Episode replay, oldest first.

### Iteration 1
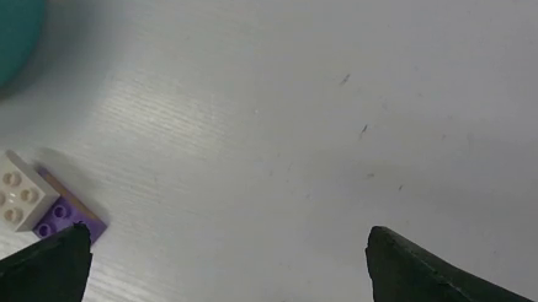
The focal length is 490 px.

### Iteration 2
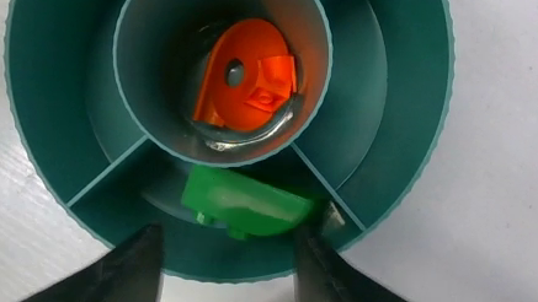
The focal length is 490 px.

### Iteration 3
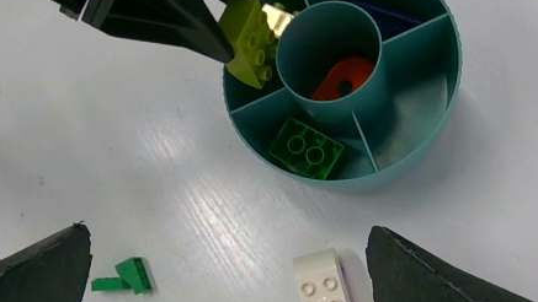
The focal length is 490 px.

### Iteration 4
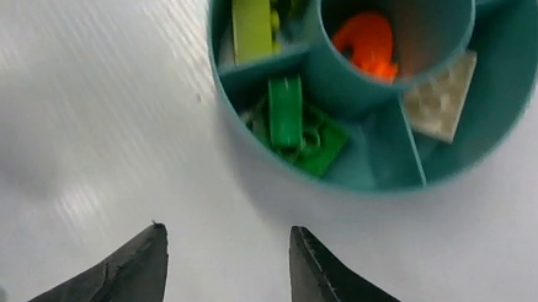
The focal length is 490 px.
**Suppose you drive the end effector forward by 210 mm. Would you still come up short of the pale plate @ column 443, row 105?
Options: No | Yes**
No

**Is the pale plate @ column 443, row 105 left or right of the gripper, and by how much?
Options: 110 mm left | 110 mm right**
110 mm right

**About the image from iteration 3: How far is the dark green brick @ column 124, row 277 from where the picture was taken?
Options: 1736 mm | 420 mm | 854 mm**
420 mm

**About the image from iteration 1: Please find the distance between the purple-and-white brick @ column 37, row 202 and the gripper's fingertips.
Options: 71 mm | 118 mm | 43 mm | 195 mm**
195 mm

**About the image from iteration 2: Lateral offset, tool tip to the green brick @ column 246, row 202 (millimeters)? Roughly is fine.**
6 mm right

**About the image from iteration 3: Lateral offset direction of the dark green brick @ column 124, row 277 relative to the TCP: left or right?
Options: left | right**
left

